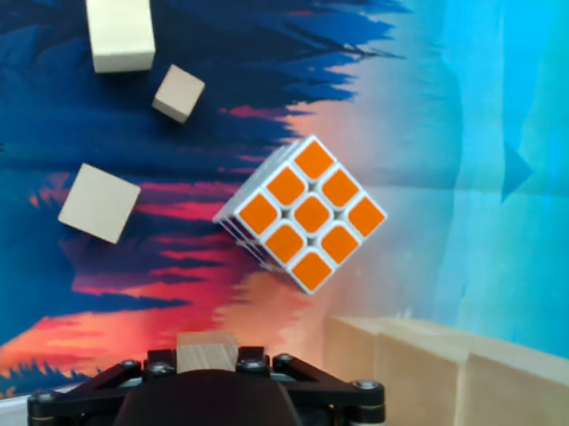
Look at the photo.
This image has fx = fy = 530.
**In the real world, how wide is the block at x=101, y=200?**
1.2 inches.

**The block at x=101, y=200 is how far from the camera?**
10.2 inches.

